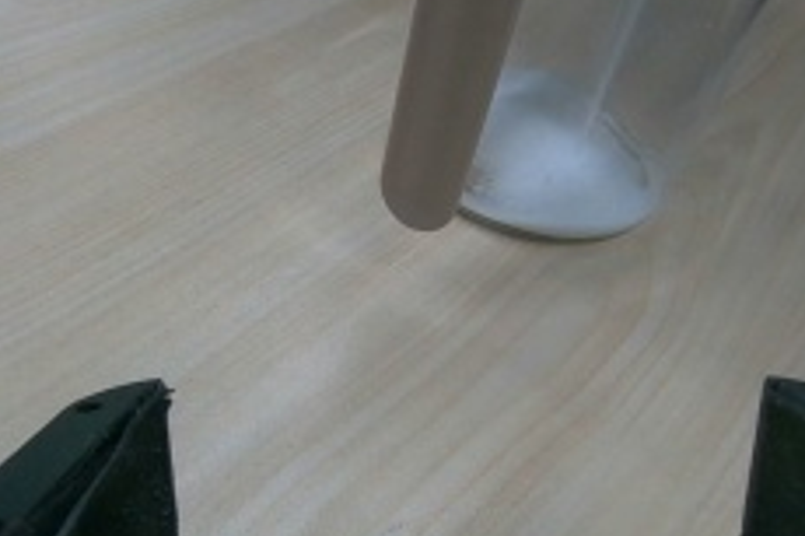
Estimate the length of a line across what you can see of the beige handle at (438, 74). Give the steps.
Real size ≈ 1.7 cm
Opposite edges: (403, 64), (493, 91)
Size in the image = sqrt((493 - 403)^2 + (91 - 64)^2) = 94 px
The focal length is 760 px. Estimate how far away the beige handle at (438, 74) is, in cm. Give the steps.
Depth = focal length * real size / size in the image = 760 * 1.7 / 94 = 13.7 cm
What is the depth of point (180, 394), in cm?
14.9
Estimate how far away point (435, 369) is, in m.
0.163
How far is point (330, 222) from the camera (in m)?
0.186
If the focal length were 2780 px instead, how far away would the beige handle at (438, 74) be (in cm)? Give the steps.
Depth = focal length * real size / size in the image = 2780 * 1.7 / 94 = 50.3 cm
